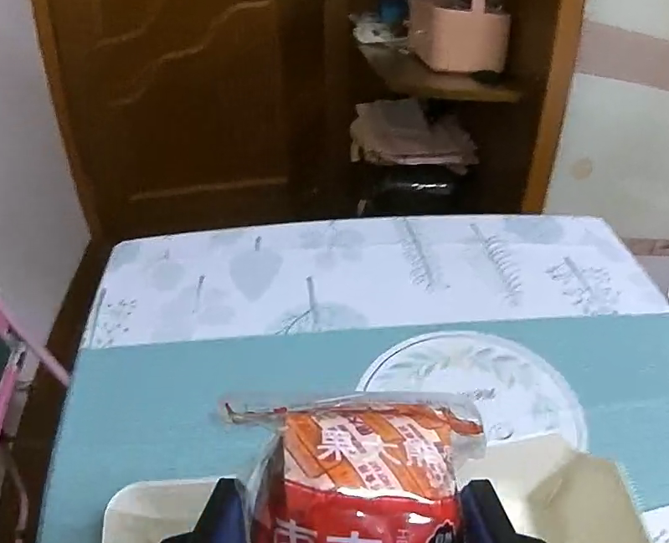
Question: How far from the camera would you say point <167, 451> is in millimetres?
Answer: 373 millimetres

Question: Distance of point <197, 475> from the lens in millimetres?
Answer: 356 millimetres

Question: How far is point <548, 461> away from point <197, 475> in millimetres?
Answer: 254 millimetres

